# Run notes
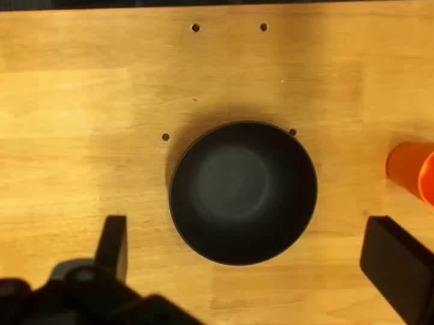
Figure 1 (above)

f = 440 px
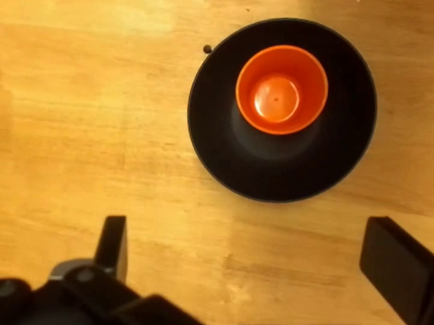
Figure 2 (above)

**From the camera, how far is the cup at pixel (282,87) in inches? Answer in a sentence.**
I'd estimate 18.2 in.

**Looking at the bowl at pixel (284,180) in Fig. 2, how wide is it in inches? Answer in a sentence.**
It's about 6.8 in across.

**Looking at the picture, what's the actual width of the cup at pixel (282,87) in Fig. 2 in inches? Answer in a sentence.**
I'd put it at 3.5 in.

